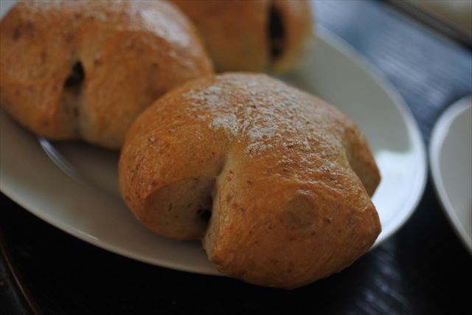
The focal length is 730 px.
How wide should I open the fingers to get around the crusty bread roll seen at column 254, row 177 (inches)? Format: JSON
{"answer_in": 3.7}
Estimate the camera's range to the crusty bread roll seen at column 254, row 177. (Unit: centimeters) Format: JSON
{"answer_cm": 25.0}
